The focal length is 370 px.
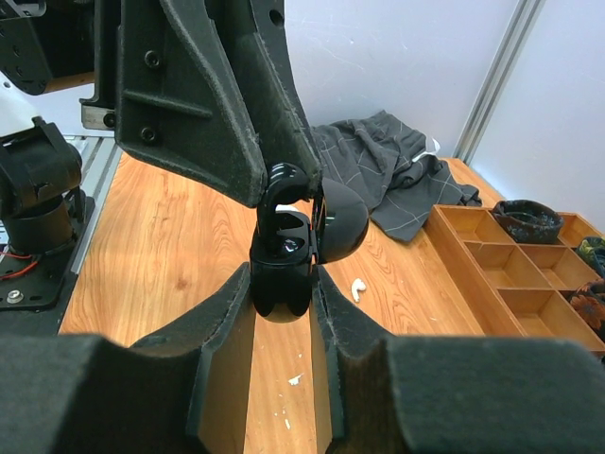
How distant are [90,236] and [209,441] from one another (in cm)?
47.4

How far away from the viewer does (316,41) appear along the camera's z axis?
0.654m

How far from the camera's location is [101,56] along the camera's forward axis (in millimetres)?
150

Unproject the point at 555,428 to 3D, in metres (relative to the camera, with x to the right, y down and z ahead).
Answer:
(0.020, 0.016, 0.029)

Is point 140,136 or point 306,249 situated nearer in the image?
point 306,249

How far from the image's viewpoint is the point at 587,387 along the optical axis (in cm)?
3.1

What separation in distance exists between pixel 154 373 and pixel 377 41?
74.1 centimetres

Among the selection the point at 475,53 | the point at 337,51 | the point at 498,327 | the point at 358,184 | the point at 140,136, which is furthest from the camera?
the point at 475,53

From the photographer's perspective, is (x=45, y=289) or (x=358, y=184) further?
(x=358, y=184)

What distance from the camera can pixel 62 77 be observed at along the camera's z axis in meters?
0.232

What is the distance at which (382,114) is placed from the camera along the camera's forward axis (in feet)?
2.434

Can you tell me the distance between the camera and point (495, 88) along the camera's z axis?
2.474ft

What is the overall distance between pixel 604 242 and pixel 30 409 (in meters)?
0.664

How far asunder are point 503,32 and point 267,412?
78.8 centimetres

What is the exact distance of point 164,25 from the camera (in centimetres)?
13.9

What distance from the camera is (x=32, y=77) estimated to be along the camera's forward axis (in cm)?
23.4

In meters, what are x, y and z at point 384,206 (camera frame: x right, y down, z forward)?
(0.139, -0.029, 0.606)

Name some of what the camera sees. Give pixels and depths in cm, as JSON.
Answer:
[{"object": "round black case", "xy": [284, 294], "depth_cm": 11.6}]
